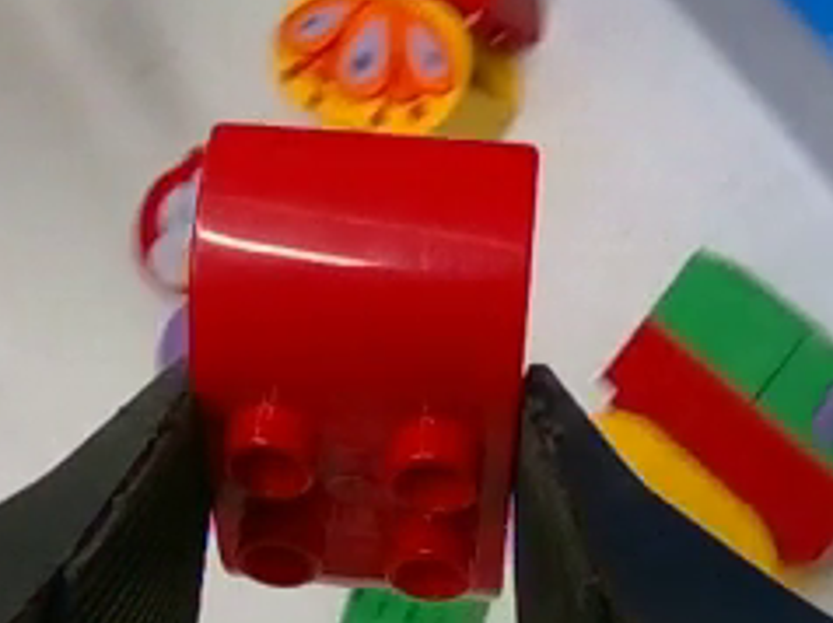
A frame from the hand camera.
Q: Along the viewing direction, how far away is the red lego @ (362, 299)?
(A) 129mm
(B) 59mm
(C) 280mm
A: A
Q: From this photo, how wide is the red lego @ (362, 299)?
(A) 32mm
(B) 22mm
A: A
